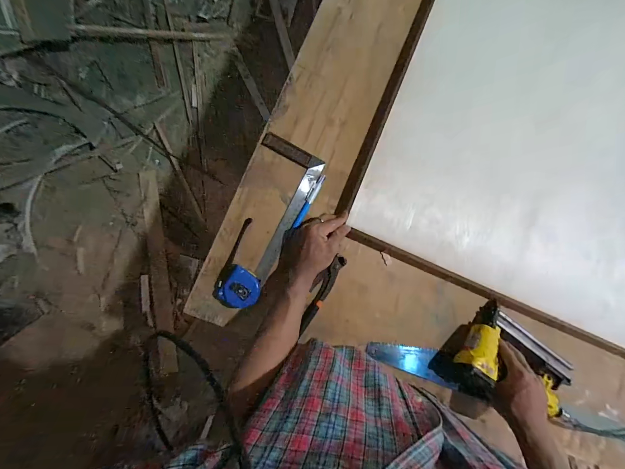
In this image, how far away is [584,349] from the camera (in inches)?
24.14

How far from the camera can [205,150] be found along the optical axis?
51.61 inches

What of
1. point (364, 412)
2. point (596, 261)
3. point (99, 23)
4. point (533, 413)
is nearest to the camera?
point (364, 412)

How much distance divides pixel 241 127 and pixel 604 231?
138.5 cm

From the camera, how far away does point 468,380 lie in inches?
21.25

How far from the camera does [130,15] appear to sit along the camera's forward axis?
1.23 m

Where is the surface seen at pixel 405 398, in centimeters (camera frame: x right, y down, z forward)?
(11.3, 19.9, 33.7)

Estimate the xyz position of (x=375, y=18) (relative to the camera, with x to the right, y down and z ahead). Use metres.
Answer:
(0.141, -0.486, 0.627)

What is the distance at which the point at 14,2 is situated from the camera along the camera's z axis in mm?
1065

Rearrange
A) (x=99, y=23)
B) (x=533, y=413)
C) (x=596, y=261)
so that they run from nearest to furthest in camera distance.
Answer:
(x=533, y=413) → (x=596, y=261) → (x=99, y=23)

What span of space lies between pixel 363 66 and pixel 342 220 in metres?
0.35

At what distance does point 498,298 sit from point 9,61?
5.709ft

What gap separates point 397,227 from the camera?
1.755 feet

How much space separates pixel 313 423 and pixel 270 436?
0.04 metres

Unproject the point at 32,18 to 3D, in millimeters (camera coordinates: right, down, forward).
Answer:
(-1098, -845, 1090)

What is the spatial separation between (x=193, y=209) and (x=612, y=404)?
1.49 m

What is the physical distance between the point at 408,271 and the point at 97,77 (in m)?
1.51

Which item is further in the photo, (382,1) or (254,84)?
(254,84)

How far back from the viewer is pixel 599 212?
2.035ft

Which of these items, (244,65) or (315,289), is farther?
(244,65)

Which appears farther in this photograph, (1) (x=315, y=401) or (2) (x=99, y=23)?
(2) (x=99, y=23)

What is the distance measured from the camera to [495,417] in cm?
55.2

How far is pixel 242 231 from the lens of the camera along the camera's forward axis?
0.54 metres
